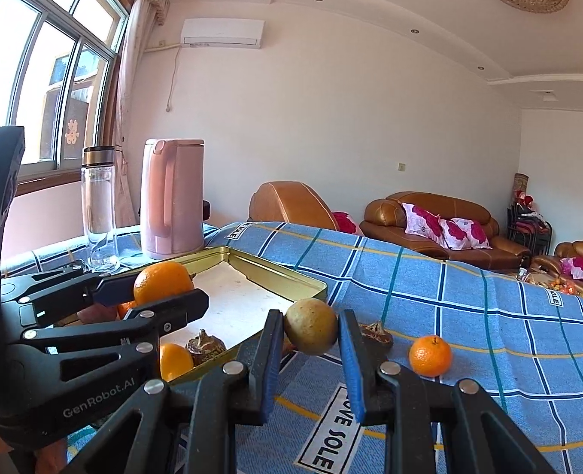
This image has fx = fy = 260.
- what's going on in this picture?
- a black robotic gripper is holding a round tan fruit above a table with a blue checked cloth, with a tray of fruit beside it and a living room with brown sofas behind.
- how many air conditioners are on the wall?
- there's one air conditioner on the wall.
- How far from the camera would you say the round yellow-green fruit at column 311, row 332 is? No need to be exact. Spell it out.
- eleven centimetres
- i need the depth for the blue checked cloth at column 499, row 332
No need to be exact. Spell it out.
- twenty-six centimetres
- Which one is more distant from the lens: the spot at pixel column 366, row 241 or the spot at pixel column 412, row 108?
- the spot at pixel column 412, row 108
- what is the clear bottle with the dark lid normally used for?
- holding drinks
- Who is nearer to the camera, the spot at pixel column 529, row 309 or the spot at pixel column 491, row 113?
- the spot at pixel column 529, row 309
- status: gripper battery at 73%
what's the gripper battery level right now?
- 73%
